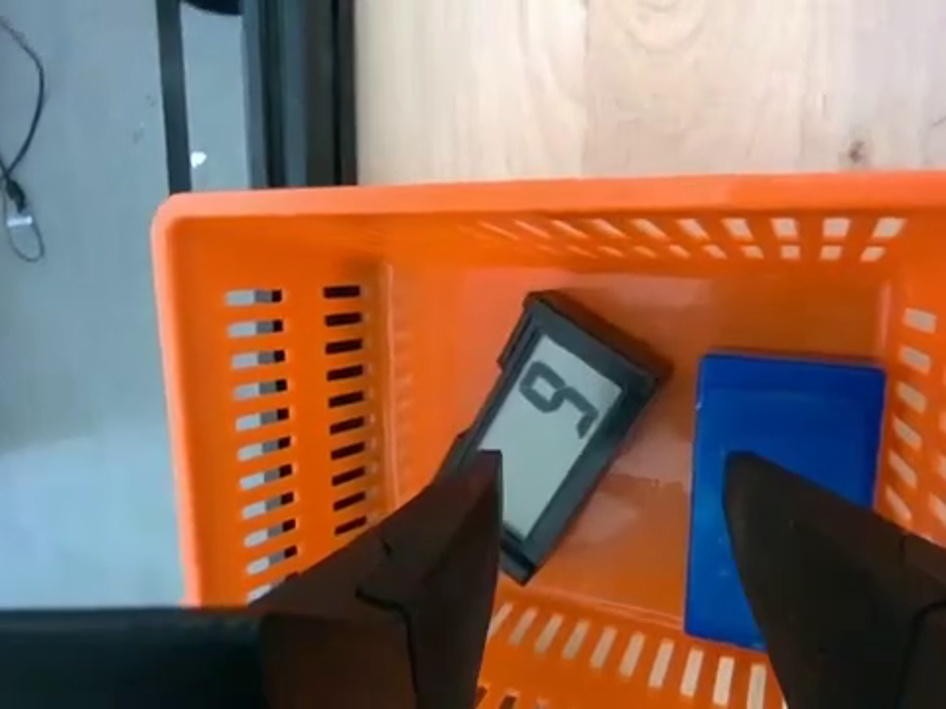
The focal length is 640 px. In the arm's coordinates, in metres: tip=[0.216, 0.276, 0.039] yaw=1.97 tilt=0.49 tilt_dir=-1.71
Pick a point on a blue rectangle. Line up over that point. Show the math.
Blue rectangle: at (787, 410)
Spot straight below the gripper: (673, 425)
Error right in the picture ≈ 0.025 m
Error up in the picture ≈ 0.008 m
Picture right, in the arm's axes = (cos(yaw), sin(yaw)) = (cos(1.97), sin(1.97)) = (-0.389, 0.921)
Picture up, in the arm's axes = (-sin(yaw), cos(yaw)) = (-0.921, -0.389)
Move = error right * picture right + error up * picture up = 0.025 * (-0.389, 0.921) + 0.008 * (-0.921, -0.389) = (-0.017, 0.020) m
Goal = tip + move = (0.216, 0.276) + (-0.017, 0.020) = (0.199, 0.296) m
Distance to move = sqrt((-0.017)^2 + 0.020^2) = 0.026 m
Lined up before moving (within 0.02 m)? 0.026 >= 0.02, so no
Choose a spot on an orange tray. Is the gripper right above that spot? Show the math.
Orange tray: at (339, 292)
Spot straight below the gripper: (673, 425)
Error right in the picture ≈ -0.080 m
Error up in the picture ≈ 0.032 m
Picture right, in the arm's axes = (cos(yaw), sin(yaw)) = (cos(1.97), sin(1.97)) = (-0.389, 0.921)
Picture up, in the arm's axes = (-sin(yaw), cos(yaw)) = (-0.921, -0.389)
Move = error right * picture right + error up * picture up = -0.080 * (-0.389, 0.921) + 0.032 * (-0.921, -0.389) = (0.002, -0.086) m
Goal = tip + move = (0.216, 0.276) + (0.002, -0.086) = (0.218, 0.190) m
Distance to move = sqrt(0.002^2 + (-0.086)^2) = 0.086 m
Lined up (within 0.02 m)? 0.086 >= 0.02, so no
